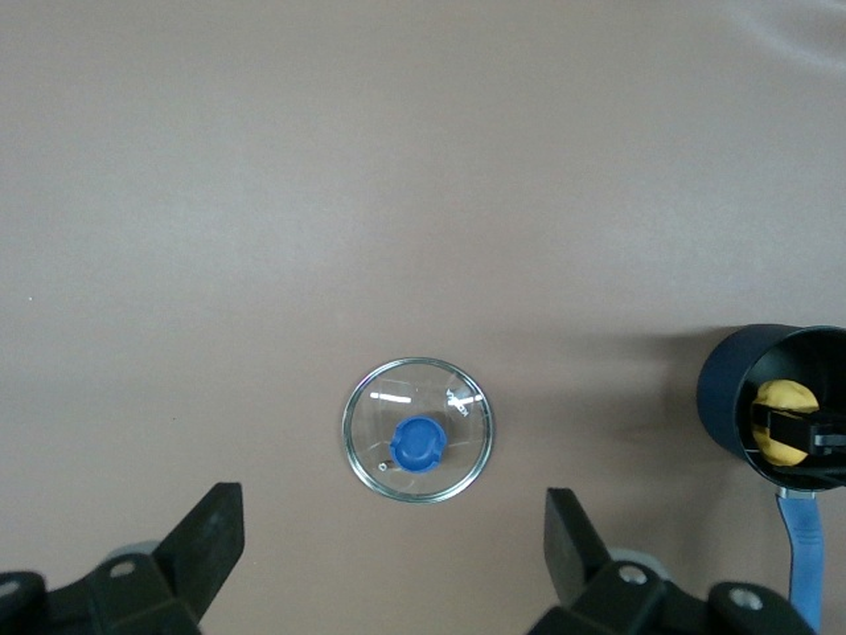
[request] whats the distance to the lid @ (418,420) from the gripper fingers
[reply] That's about 37.0 cm.
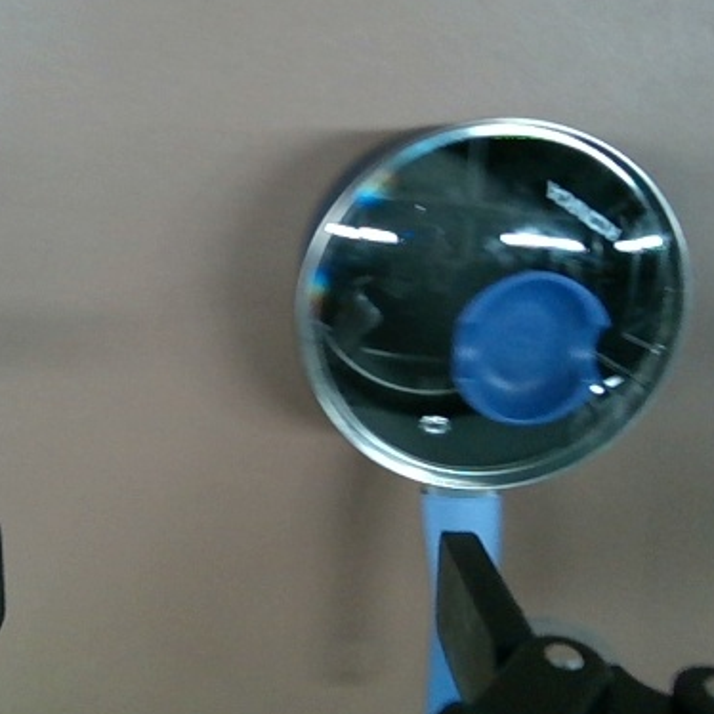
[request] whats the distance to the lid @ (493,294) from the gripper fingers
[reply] That's about 16.0 cm.
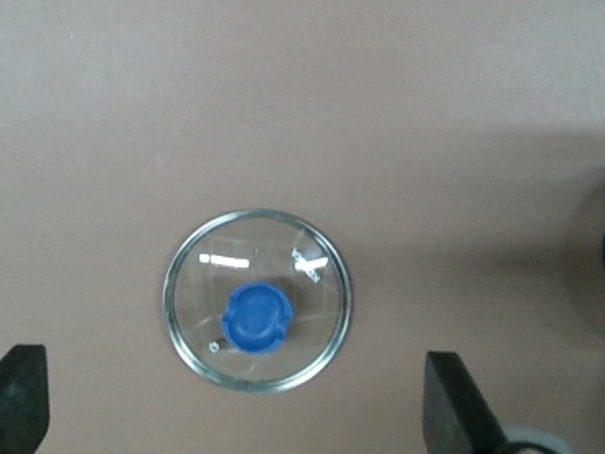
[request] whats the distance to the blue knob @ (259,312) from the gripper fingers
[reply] That's about 37.4 cm.
